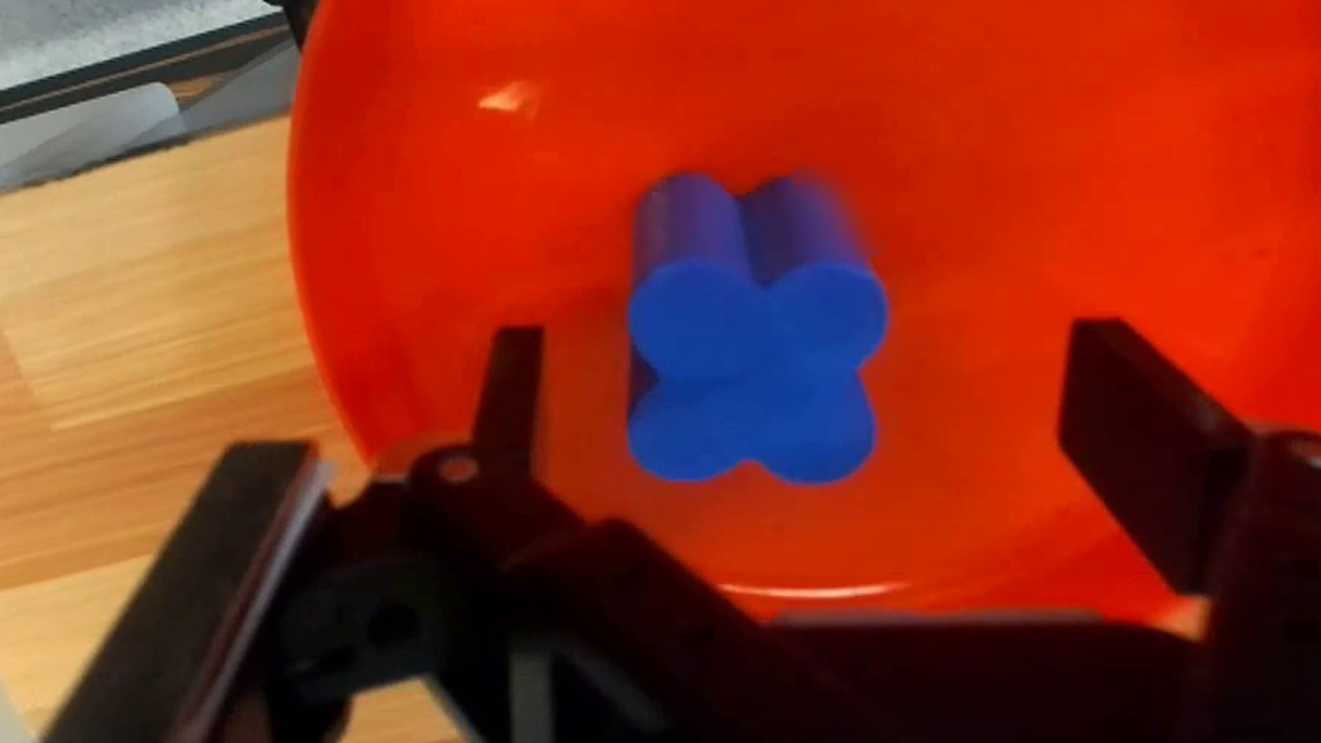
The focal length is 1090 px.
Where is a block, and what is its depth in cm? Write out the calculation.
Position in the image: (760, 369)
Opposite edges: (754, 464), (760, 186)
Size in pixels = √((760 - 754)² + (464 - 186)²) = 278 px
Actual size ≈ 4.4 cm
Distance from the camera = focal length · actual size / size in pixels = 1090 · 4.4 / 278 = 17.3 cm
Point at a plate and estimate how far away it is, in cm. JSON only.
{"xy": [1017, 86], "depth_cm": 16.8}
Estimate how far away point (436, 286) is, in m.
0.19
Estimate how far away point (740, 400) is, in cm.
16.0
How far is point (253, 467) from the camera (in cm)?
11.5
